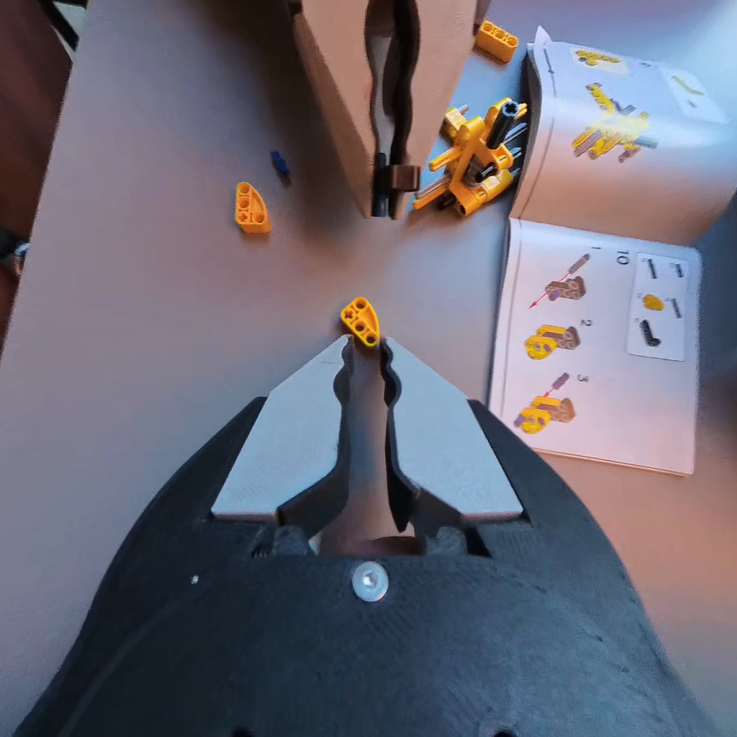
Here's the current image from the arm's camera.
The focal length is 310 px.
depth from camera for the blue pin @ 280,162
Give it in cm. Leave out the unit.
16.3
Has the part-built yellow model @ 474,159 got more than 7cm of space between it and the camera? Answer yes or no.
yes
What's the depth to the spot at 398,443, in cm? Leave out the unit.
8.0
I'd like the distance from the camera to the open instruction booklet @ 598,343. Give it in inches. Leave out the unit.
6.2
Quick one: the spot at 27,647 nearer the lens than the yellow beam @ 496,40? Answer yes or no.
yes
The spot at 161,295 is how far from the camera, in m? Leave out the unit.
0.157
